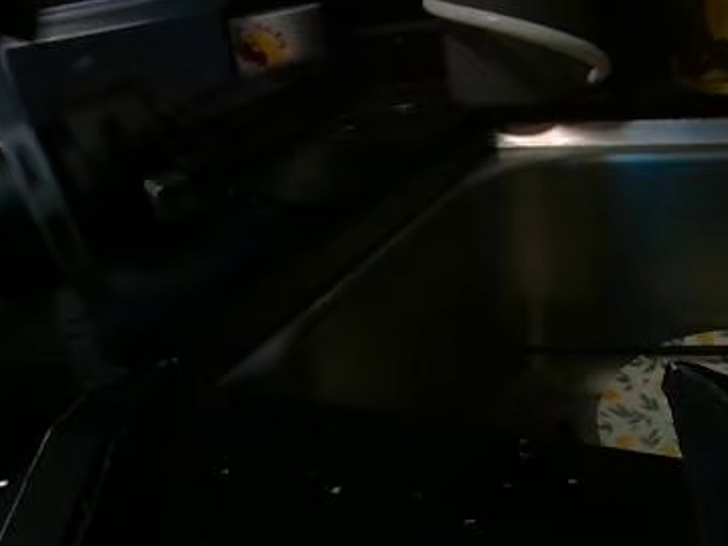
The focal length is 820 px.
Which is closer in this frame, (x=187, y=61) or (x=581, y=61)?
(x=581, y=61)

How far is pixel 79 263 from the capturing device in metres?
0.260

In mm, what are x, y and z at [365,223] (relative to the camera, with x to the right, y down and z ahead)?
(-1, -28, 461)

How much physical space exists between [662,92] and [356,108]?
0.237 meters

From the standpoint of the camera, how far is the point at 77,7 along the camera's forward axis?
62.8cm

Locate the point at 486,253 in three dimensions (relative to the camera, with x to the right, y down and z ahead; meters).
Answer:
(0.082, -0.014, 0.562)

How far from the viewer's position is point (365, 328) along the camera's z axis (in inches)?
17.46

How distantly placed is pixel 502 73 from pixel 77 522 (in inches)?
21.24

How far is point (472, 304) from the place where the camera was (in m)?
0.558

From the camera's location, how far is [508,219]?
565 mm

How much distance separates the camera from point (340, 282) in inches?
16.84

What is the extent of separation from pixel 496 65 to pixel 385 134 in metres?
0.094

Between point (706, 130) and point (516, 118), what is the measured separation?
13.0cm

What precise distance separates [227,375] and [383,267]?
0.140 meters

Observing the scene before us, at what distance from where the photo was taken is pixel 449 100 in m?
0.630

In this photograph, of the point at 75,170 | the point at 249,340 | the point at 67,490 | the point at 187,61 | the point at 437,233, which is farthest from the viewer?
the point at 187,61

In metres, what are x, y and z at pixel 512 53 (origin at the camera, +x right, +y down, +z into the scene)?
(0.101, -0.151, 0.563)

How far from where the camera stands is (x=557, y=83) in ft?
1.875

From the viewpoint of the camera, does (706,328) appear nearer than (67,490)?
No

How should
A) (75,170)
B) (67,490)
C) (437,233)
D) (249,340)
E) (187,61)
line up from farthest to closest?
(187,61), (437,233), (249,340), (75,170), (67,490)

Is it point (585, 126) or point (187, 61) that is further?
point (187, 61)

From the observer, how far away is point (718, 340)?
557mm

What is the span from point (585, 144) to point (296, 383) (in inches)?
11.23
